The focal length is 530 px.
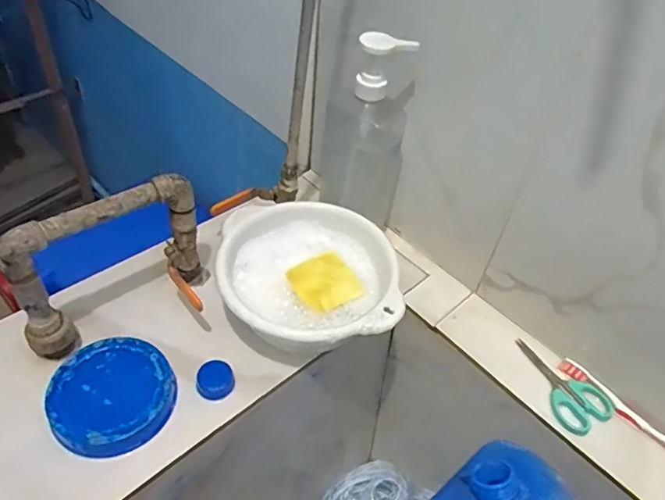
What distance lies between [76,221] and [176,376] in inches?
7.49

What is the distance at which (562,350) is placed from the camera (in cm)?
63.2

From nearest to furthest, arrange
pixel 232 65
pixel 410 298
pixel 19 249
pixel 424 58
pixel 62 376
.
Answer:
1. pixel 19 249
2. pixel 62 376
3. pixel 424 58
4. pixel 410 298
5. pixel 232 65

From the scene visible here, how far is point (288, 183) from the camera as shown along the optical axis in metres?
0.686

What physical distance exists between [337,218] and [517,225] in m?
0.219

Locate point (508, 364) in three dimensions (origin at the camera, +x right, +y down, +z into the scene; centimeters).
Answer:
(21.0, 13.6, 62.8)

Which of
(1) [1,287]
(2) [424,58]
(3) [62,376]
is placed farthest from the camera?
(1) [1,287]

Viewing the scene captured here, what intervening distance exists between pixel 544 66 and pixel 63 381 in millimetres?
575

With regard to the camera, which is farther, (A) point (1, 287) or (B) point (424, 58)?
(A) point (1, 287)

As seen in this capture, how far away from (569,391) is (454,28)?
16.63 inches

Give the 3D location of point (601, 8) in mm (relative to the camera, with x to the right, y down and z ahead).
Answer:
(234, -210, 458)

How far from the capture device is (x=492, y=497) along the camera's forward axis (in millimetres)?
419

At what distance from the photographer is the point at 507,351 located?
63.7 cm

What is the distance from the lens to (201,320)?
2.013 ft

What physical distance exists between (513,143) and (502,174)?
38 mm

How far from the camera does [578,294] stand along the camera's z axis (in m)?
0.575

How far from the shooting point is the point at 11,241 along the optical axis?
474 millimetres

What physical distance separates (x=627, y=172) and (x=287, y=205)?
1.250 ft

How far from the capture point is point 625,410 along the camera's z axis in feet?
1.945

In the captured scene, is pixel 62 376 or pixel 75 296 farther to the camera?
pixel 75 296

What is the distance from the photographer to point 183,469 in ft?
1.749

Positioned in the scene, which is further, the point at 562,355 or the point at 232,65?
the point at 232,65

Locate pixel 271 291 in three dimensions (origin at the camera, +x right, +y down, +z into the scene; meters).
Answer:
(-0.072, 0.049, 0.616)
